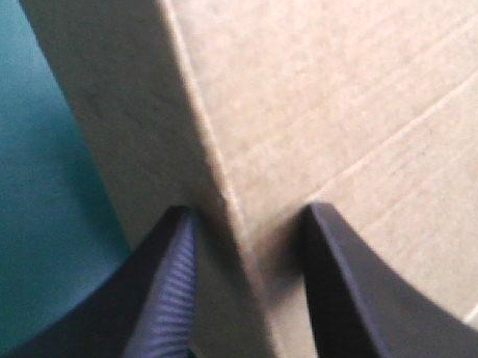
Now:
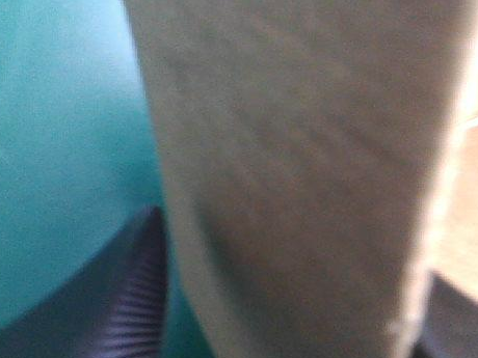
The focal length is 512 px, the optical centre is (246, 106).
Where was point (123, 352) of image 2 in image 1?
on the gripper
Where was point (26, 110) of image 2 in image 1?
out of view
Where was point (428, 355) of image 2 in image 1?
on the gripper
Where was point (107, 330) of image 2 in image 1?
on the gripper
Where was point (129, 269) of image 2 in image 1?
on the gripper
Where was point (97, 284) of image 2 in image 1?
on the gripper
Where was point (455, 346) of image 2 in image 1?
on the gripper
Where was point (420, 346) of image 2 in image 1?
on the gripper
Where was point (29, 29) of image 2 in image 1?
out of view
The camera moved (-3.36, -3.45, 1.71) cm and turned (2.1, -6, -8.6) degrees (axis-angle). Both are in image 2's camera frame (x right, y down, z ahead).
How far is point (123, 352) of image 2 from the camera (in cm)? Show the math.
Same point in image 1: it moves with the camera, so can't triangulate
Depth by eye: about 8.2 cm
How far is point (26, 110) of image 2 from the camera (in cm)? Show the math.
Same point in image 1: out of view, so can't triangulate
Depth by eye: about 27.5 cm
